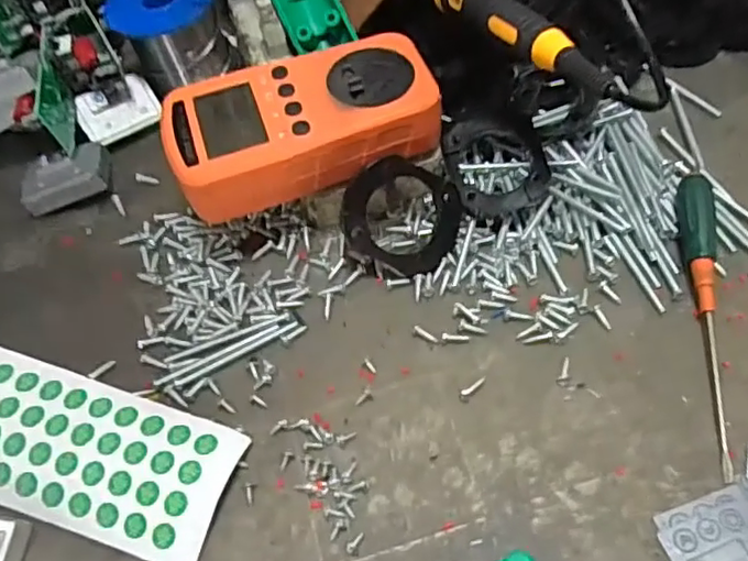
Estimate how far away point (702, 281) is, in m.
0.296
